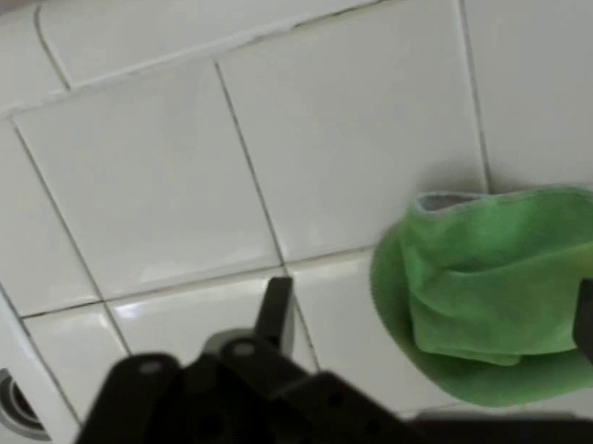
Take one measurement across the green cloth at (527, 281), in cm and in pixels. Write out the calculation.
True size: about 10.3 cm
Opposite edges: (523, 192), (533, 400)
Size in the image = sqrt((533 - 523)^2 + (400 - 192)^2) = 208 px
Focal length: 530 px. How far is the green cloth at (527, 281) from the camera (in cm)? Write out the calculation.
Distance from the camera = focal length * true size / size in the image = 530 * 10.3 / 208 = 26.2 cm
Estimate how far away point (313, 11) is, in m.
0.228
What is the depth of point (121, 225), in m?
0.283
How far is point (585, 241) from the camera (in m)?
0.238
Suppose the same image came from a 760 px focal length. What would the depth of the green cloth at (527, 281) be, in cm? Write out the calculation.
Distance from the camera = focal length * true size / size in the image = 760 * 10.3 / 208 = 37.6 cm
